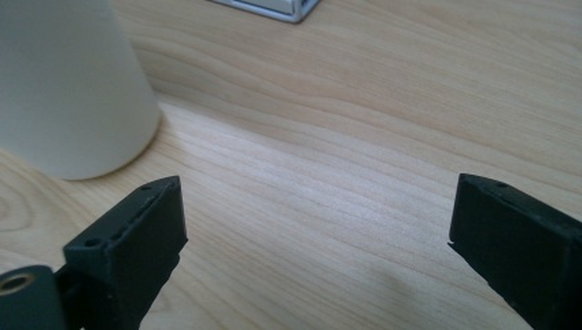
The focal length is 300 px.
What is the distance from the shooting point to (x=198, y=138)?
6.09 inches

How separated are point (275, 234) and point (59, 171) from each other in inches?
3.96

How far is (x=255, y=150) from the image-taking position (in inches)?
5.90

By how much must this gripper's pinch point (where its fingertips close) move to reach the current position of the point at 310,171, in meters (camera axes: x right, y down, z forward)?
(0.001, -0.003, 0.031)

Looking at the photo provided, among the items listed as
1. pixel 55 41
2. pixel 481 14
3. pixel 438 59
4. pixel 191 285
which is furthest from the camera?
pixel 481 14

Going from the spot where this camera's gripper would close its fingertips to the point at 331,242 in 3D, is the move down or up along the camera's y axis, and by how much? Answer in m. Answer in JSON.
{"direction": "down", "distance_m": 0.026}

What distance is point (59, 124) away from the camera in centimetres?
11.2

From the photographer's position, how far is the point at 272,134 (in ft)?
0.51

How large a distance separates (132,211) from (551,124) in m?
0.20

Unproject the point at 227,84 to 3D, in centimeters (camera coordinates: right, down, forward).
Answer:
(-3.7, -4.7, 17.5)

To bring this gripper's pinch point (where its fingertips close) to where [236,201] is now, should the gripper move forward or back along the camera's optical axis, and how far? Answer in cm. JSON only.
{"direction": "forward", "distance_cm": 2.3}

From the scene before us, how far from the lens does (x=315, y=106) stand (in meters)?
0.17

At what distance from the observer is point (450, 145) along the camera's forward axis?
149 mm

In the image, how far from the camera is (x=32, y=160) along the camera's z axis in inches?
4.95

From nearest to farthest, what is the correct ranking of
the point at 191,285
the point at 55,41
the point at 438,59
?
the point at 55,41 → the point at 191,285 → the point at 438,59

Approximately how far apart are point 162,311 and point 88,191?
6.8 centimetres

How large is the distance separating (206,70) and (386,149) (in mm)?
115

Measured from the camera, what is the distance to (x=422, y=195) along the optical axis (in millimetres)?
135

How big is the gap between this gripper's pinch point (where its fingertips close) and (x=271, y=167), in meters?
0.04

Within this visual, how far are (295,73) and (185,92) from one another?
0.07 m

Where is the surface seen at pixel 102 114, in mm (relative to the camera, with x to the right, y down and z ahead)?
(-76, -20, 120)

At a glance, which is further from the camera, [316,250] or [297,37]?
[297,37]

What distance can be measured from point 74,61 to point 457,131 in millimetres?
170

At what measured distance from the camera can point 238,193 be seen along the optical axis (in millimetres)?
138

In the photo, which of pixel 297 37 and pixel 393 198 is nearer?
pixel 393 198

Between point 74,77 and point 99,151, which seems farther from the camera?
point 99,151

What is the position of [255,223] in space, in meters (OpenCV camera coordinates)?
(-0.015, 0.025, 0.130)
